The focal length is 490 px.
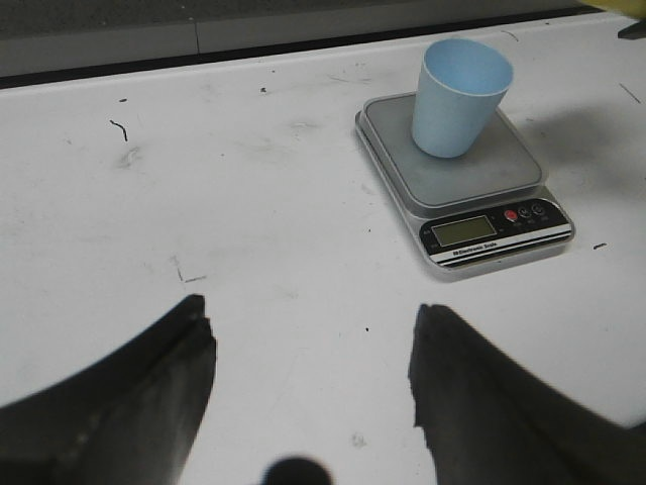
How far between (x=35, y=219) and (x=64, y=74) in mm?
198

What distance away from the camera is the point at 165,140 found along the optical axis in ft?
1.613

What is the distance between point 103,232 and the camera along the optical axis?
0.419 m

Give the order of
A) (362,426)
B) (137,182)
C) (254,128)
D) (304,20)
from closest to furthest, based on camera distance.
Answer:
(362,426) → (137,182) → (254,128) → (304,20)

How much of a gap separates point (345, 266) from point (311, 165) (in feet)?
0.394

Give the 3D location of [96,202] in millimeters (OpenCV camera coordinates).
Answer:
(-200, -15, 439)

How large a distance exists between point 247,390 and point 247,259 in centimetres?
11.0

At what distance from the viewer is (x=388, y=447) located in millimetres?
336

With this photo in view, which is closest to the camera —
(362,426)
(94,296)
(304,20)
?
(362,426)

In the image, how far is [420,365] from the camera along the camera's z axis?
0.370 ft

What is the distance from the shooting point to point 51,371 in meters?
0.347

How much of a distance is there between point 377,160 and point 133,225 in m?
0.227

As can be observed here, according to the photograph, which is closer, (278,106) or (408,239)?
(408,239)

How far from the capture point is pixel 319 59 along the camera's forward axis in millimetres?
600

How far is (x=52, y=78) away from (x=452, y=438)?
1.884 feet

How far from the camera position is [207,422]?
33.4 cm

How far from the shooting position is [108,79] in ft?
1.773

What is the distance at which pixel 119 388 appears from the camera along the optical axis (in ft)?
0.244

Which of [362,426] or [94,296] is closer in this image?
[362,426]

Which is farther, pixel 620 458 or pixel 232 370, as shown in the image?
pixel 232 370

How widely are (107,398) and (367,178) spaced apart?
426mm

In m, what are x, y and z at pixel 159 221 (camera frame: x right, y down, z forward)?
(-0.143, 0.001, 0.432)

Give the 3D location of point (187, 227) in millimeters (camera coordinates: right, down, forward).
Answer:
(-119, 7, 431)
